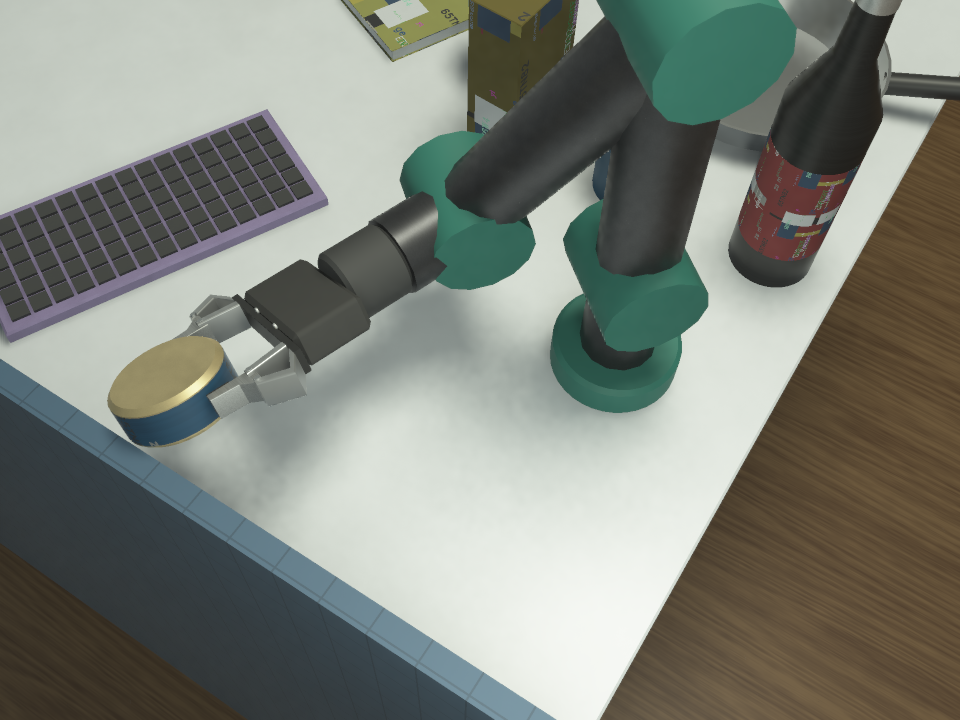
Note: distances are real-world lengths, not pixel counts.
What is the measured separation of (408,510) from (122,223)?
377mm

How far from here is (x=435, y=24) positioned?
108.1 cm

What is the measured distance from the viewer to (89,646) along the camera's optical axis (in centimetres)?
162.7

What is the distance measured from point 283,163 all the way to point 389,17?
224 millimetres

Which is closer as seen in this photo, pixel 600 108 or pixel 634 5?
pixel 634 5

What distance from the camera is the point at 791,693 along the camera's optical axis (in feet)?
5.290

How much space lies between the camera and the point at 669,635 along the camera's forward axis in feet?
5.432

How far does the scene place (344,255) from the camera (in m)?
0.741

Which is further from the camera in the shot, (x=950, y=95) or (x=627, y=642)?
(x=950, y=95)

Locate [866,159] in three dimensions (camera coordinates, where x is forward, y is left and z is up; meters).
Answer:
(1.016, -0.377, 0.196)

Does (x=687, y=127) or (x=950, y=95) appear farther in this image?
(x=950, y=95)

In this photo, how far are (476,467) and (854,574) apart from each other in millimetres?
1110

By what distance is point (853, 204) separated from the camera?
0.986m

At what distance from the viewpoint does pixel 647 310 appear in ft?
2.444

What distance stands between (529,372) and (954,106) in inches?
71.23

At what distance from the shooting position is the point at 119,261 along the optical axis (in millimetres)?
912

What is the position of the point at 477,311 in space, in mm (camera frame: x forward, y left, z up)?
(913, 2, 43)
